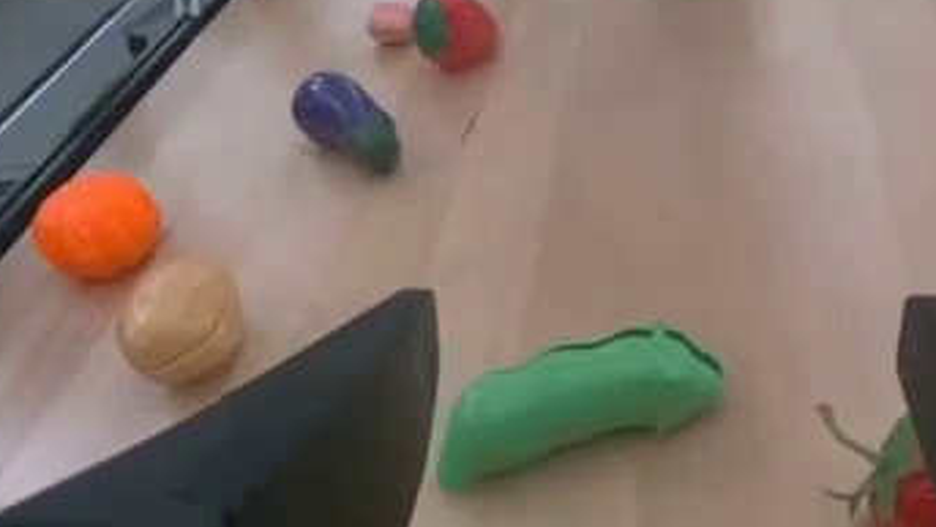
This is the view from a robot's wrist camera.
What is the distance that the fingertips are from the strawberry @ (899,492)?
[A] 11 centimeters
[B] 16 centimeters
B
